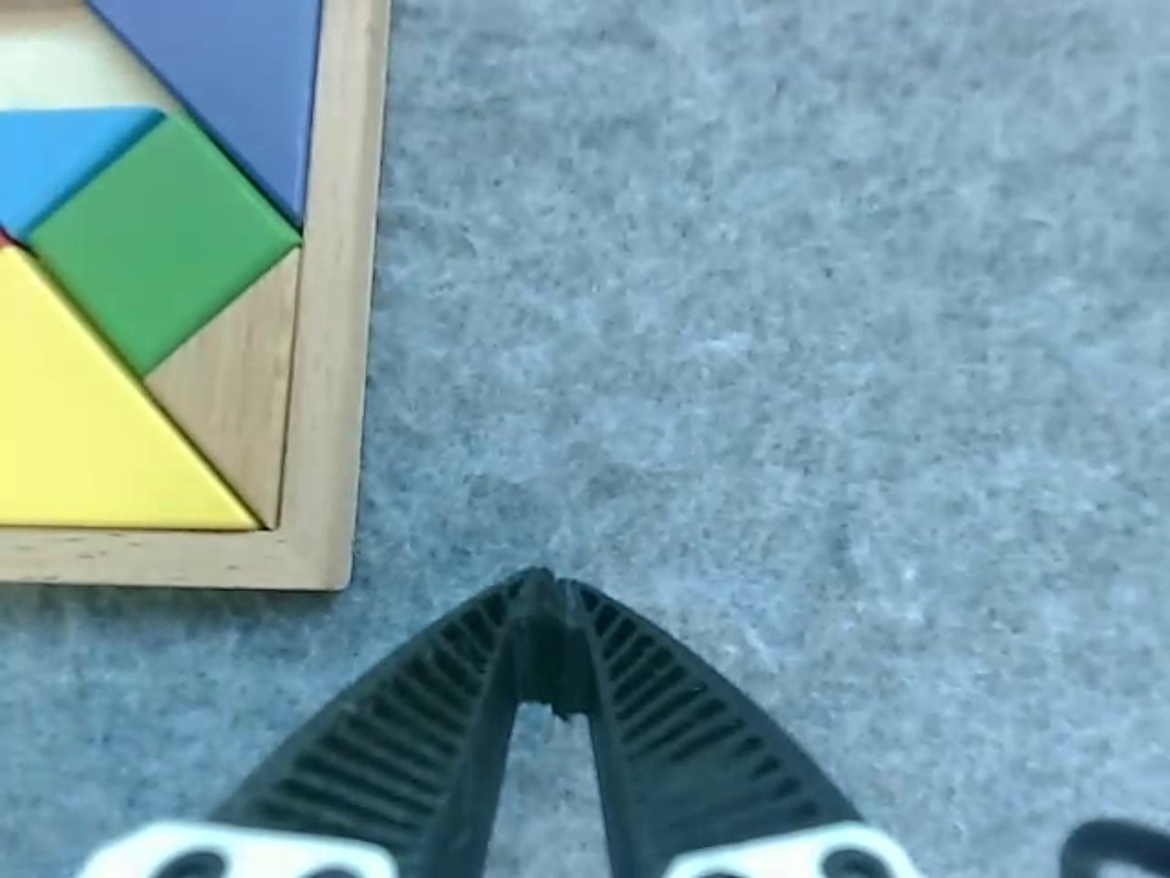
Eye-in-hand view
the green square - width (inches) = 1.4
